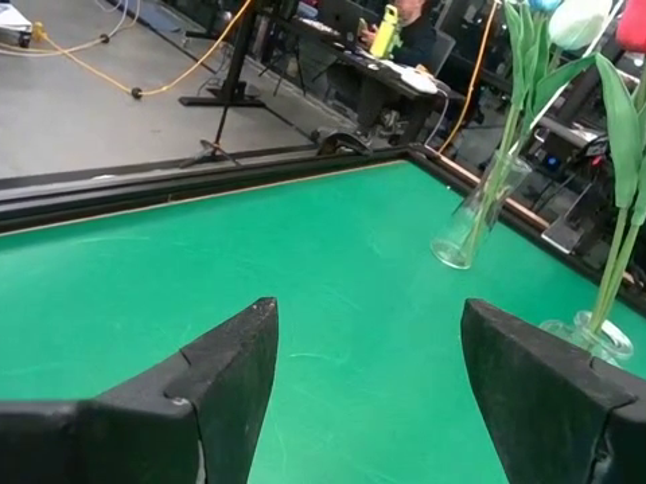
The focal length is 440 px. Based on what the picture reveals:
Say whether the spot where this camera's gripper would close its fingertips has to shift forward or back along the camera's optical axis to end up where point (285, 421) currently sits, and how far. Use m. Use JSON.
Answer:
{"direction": "forward", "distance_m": 0.172}

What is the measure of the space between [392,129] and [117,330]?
2.679 metres

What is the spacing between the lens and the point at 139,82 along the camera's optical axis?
2.823 meters

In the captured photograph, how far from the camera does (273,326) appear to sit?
96 mm

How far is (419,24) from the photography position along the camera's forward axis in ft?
8.900

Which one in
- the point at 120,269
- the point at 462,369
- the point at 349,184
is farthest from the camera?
the point at 349,184

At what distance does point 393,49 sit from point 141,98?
153.5 cm

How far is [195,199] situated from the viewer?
0.446 metres

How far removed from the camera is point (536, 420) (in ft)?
0.243

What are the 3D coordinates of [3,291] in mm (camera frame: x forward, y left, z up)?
(280, 206, -32)

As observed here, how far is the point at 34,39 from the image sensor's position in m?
2.727

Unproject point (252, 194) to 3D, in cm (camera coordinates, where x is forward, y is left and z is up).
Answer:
(50.2, 8.1, 5.5)

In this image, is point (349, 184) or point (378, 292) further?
point (349, 184)

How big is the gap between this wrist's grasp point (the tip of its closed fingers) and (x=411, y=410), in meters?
0.250

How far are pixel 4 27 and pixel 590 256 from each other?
316.5 centimetres

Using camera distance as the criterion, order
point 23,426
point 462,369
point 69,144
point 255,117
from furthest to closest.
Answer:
point 255,117
point 69,144
point 462,369
point 23,426

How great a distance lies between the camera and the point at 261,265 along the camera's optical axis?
0.403 meters

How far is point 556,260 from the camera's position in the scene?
698mm

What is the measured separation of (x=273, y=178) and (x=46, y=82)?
8.012ft

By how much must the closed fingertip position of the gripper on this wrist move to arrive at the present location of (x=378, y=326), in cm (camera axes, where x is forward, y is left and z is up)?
(28.6, -4.0, -5.6)

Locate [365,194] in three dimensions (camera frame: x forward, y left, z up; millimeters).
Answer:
(623, -60, 68)

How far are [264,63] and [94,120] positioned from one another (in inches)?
82.78

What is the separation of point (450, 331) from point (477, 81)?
130.21 inches

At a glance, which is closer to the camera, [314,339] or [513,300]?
[314,339]

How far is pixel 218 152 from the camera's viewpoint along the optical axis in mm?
2363

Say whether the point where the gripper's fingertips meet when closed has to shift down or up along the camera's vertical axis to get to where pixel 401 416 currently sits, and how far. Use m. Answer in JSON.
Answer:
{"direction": "down", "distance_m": 0.109}

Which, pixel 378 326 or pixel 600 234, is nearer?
pixel 378 326
